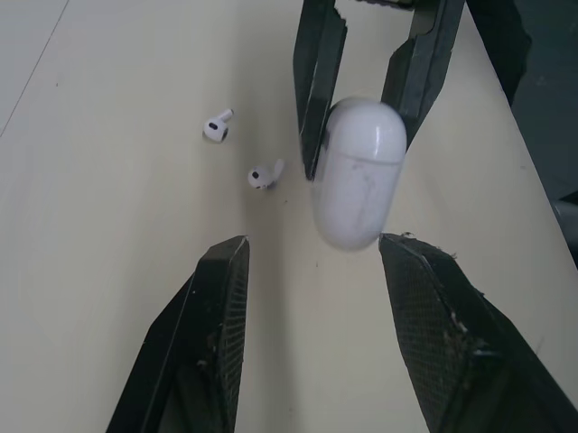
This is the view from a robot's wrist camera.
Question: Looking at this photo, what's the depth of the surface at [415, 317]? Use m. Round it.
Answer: 0.08 meters

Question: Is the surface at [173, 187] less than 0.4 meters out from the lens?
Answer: yes

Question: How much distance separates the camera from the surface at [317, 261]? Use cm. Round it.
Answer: 21 centimeters

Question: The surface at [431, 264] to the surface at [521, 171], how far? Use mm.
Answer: 241 millimeters

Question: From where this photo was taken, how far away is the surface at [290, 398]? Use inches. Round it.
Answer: 7 inches

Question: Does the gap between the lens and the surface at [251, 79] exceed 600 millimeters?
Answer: no

